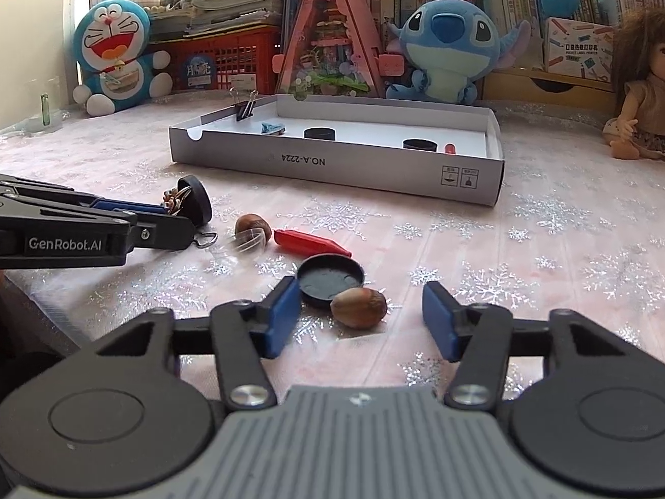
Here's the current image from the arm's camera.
Prompt: From this vantage point, how far off is the black lid @ column 331, row 279? Answer in centimeters.
Response: 18.0 cm

Prompt: What's the actual width across the hazelnut @ column 359, row 307? Answer in centimeters.
Response: 2.4 cm

Prompt: What distance separates the hazelnut @ column 359, row 307 from the camera? Answer in centimeters.
Response: 15.3 cm

